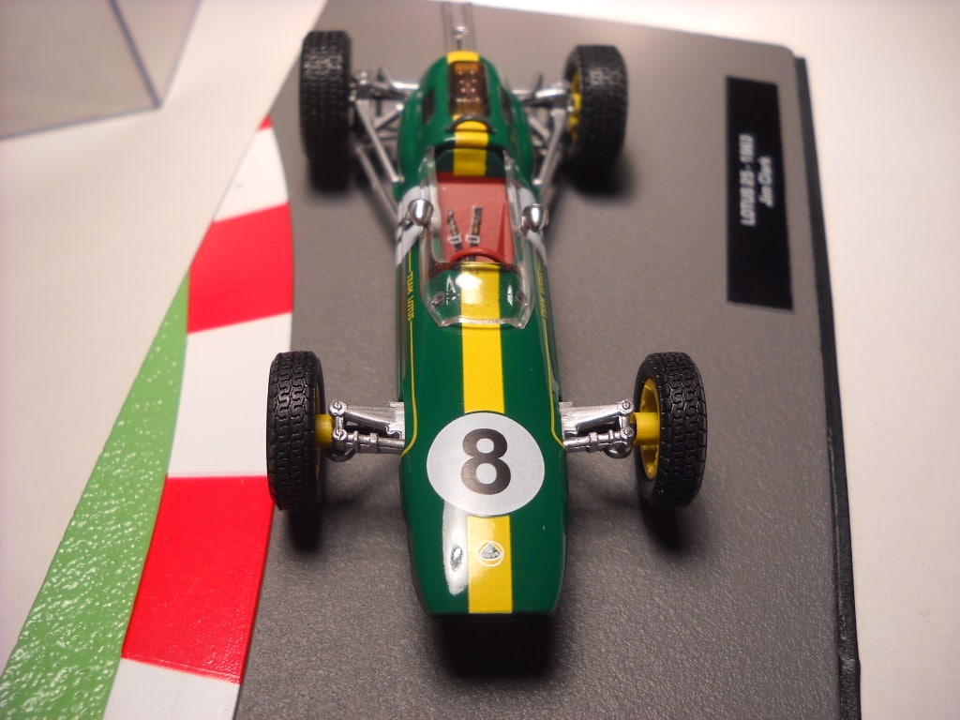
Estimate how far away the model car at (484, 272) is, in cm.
11.4
